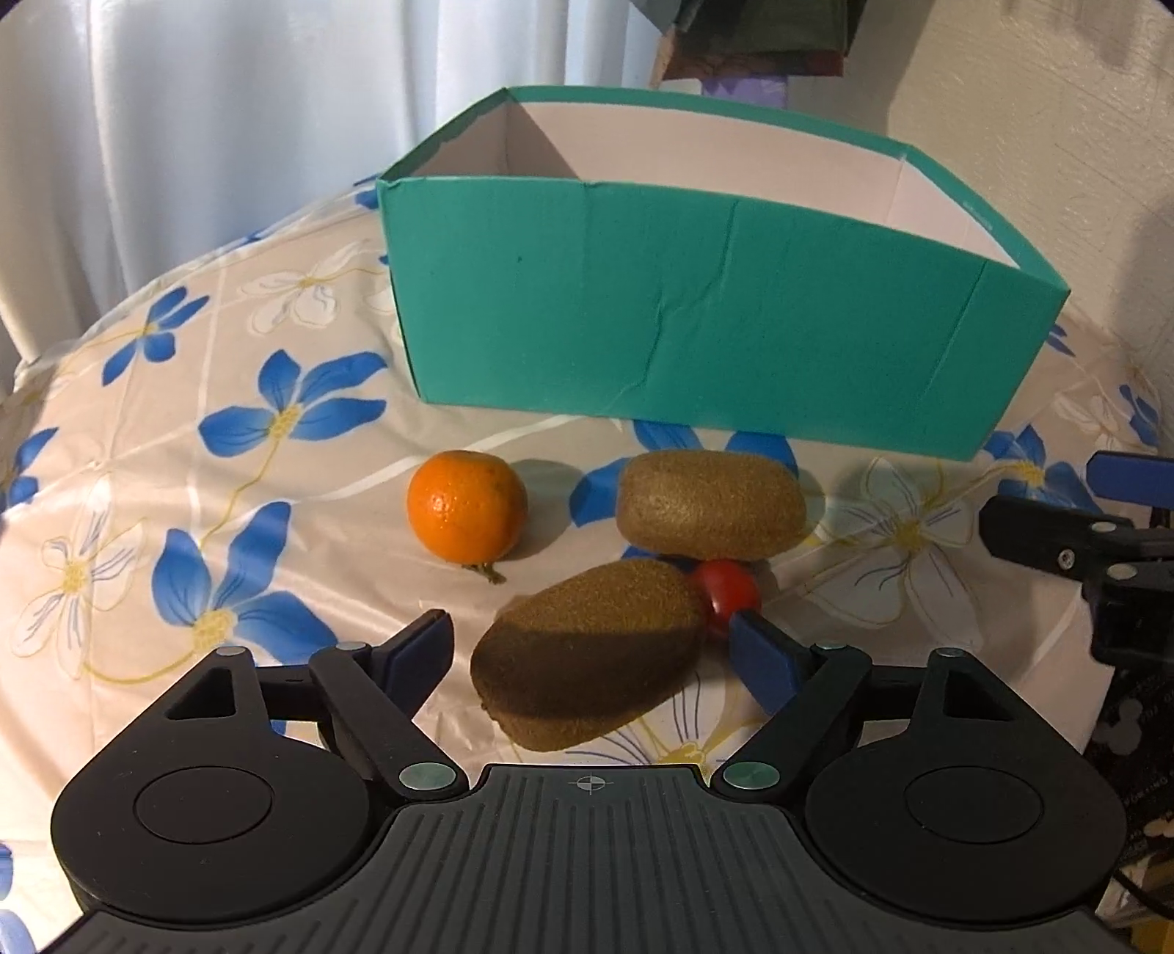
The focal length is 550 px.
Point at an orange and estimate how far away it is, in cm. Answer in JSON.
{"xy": [468, 505], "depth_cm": 17.2}
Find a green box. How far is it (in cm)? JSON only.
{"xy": [698, 323], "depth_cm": 19.8}
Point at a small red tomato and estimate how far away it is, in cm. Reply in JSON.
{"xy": [727, 588], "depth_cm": 17.0}
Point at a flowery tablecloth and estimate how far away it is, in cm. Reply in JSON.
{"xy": [221, 456], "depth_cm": 22.5}
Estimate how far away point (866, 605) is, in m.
0.19
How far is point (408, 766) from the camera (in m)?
0.06
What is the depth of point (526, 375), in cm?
22.8
